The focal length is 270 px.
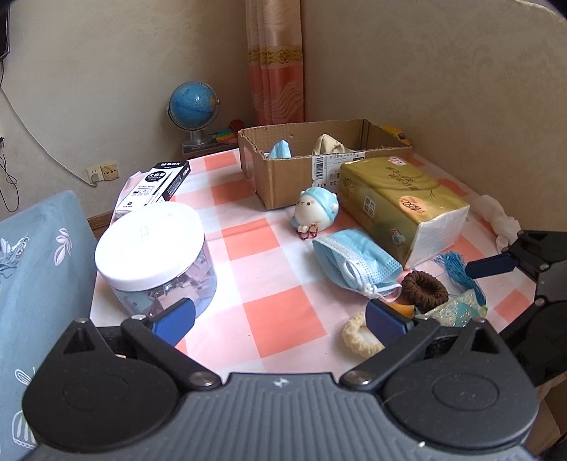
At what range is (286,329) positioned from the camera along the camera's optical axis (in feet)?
0.67

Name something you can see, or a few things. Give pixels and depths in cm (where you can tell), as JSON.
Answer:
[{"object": "globe", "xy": [193, 106], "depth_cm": 91.3}, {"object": "black-and-white box", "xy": [160, 184], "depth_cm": 36.8}, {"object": "cream scrunchie", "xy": [358, 337], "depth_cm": 18.2}, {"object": "white-lidded clear jar", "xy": [152, 249]}]

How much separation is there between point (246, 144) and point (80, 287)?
0.66 m

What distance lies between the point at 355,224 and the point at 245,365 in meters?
0.20

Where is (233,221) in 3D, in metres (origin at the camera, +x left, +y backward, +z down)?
(0.057, -0.321, -0.021)

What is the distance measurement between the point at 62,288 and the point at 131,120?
0.84 m

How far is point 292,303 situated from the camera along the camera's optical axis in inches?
8.83

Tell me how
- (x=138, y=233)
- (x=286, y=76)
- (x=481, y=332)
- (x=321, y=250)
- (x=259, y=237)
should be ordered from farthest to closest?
1. (x=286, y=76)
2. (x=259, y=237)
3. (x=321, y=250)
4. (x=138, y=233)
5. (x=481, y=332)

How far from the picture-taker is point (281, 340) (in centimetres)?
19.8

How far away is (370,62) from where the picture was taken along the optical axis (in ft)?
1.66

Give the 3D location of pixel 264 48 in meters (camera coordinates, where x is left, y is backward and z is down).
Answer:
(0.051, -0.710, -0.630)

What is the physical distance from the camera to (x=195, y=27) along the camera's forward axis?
849mm

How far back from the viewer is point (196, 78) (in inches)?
39.62

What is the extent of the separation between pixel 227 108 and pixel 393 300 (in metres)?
1.21

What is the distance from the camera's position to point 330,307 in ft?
0.72

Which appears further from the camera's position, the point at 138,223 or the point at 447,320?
the point at 138,223

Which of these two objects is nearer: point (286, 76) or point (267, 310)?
point (267, 310)

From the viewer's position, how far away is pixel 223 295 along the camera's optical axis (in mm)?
235
